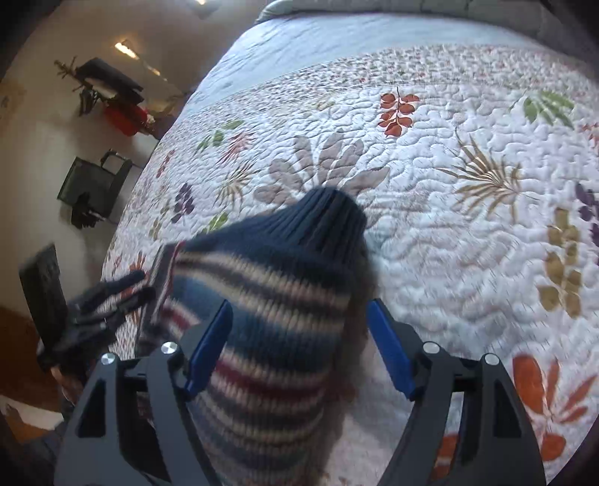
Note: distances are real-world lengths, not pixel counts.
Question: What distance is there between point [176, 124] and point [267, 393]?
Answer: 90 cm

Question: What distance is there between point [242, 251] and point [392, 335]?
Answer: 10 cm

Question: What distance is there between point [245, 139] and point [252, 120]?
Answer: 6 cm

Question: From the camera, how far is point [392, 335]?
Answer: 9 cm

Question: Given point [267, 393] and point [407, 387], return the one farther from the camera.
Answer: point [267, 393]

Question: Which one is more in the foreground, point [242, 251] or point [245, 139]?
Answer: point [242, 251]

